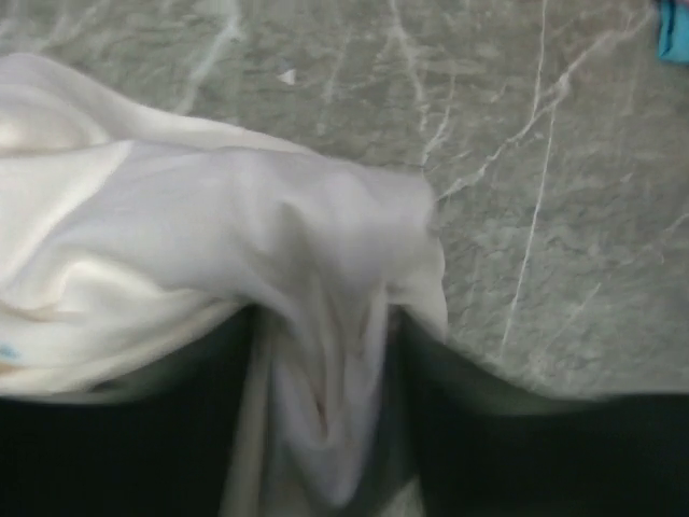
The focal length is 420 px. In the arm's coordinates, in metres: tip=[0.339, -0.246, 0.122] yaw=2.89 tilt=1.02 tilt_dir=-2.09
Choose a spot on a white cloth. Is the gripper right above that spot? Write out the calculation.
White cloth: pixel (215, 226)
Going straight down, the gripper lands at: (262, 304)
Error right in the picture ~ -0.034 m
Error up in the picture ~ 0.036 m
Picture right, in the arm's axes = (cos(yaw), sin(yaw)) = (cos(2.89), sin(2.89)) = (-0.969, 0.249)
Picture up, in the arm's axes = (-sin(yaw), cos(yaw)) = (-0.249, -0.969)
Move = error right * picture right + error up * picture up = -0.034 * (-0.969, 0.249) + 0.036 * (-0.249, -0.969) = (0.024, -0.043) m
Target = tip + move = (0.339, -0.246) + (0.024, -0.043) = (0.363, -0.289) m
Length of the move = sqrt(0.024**2 + (-0.043)**2) = 0.049 m
Lined up (within 0.02 m)? 0.049 >= 0.02, so no
